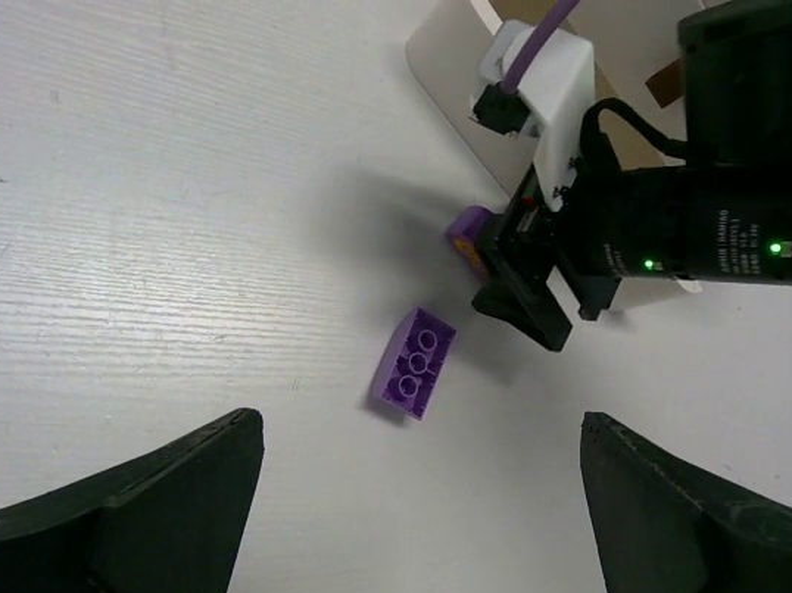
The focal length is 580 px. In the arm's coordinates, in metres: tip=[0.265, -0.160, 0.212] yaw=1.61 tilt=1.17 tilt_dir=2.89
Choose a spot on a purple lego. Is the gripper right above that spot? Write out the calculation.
Purple lego: at (415, 353)
Where the gripper would land: (230, 448)
Error right in the picture ≈ 0.100 m
Error up in the picture ≈ 0.058 m
Picture right, in the arm's axes = (cos(yaw), sin(yaw)) = (cos(1.61), sin(1.61)) = (-0.039, 0.999)
Picture up, in the arm's axes = (-sin(yaw), cos(yaw)) = (-0.999, -0.039)
Move = error right · picture right + error up · picture up = 0.100 · (-0.039, 0.999) + 0.058 · (-0.999, -0.039) = (-0.062, 0.098) m
Target = tip + move = (0.265, -0.160) + (-0.062, 0.098) = (0.203, -0.062) m
Distance to move = √((-0.062)² + 0.098²) = 0.116 m
Lined up (within 0.02 m)? 0.116 ≥ 0.02, so no
